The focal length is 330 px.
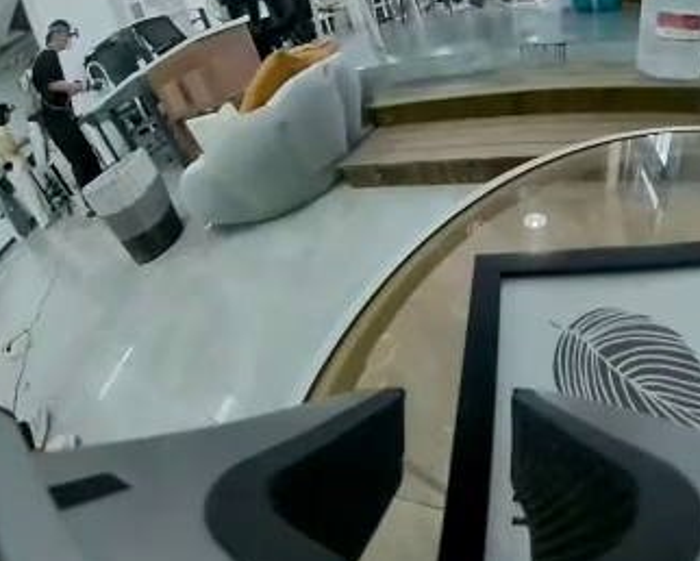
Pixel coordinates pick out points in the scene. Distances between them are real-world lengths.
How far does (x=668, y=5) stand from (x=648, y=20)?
10.0 centimetres

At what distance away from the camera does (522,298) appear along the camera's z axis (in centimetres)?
14.4

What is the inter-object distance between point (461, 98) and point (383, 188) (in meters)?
0.469

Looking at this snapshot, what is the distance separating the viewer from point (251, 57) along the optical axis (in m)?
1.709

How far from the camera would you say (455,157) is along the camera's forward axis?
0.962 meters

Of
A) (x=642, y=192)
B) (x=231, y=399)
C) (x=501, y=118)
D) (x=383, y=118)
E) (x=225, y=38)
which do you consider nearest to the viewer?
(x=642, y=192)

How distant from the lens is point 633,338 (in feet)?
0.352

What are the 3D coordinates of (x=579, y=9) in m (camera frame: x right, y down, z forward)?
(1.579, -2.057, 1.531)

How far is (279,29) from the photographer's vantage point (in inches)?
95.36

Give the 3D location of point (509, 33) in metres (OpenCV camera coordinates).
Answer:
(0.810, -1.395, 1.368)

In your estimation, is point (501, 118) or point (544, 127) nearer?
point (544, 127)

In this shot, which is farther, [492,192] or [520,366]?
[492,192]

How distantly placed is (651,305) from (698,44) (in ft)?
4.379

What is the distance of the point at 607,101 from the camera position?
2.584ft

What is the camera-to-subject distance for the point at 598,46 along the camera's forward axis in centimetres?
88.4

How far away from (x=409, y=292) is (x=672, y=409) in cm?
15.8

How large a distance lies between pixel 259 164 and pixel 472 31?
1704 millimetres

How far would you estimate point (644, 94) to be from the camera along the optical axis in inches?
27.36

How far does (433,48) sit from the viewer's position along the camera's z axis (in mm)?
1528

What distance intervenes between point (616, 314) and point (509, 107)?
119.8 centimetres

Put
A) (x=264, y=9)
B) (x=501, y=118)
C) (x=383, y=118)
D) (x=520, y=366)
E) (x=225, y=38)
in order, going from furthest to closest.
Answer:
(x=264, y=9), (x=225, y=38), (x=383, y=118), (x=501, y=118), (x=520, y=366)

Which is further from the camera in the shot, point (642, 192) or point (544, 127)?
point (544, 127)

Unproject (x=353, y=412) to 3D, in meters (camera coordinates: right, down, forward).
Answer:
(0.000, 0.035, 0.088)
